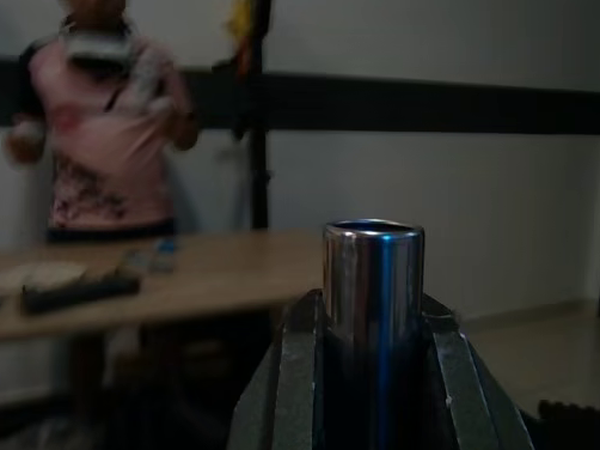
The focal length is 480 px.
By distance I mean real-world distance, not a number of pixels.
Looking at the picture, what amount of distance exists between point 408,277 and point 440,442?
0.083 ft

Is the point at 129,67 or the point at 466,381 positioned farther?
the point at 129,67

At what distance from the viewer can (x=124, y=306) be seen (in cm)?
76.3

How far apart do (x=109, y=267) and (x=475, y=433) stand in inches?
38.10

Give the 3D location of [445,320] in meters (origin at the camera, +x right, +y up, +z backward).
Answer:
(0.026, -0.017, -0.083)

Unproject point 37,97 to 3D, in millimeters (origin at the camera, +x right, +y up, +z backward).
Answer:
(-607, 294, -1138)

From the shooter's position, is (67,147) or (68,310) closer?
(68,310)

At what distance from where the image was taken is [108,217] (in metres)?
1.151

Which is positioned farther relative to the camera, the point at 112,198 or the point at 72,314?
the point at 112,198

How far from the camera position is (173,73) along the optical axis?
3.998ft

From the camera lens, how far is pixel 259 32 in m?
1.367

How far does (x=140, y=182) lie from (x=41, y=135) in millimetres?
231

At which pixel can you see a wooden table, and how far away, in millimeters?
(207, 272), 926 millimeters

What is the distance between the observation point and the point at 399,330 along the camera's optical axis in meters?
0.076

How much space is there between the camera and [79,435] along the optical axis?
1179 mm

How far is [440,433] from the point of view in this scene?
68 millimetres

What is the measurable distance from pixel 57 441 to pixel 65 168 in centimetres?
65.2

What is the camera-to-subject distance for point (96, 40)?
1.075 meters
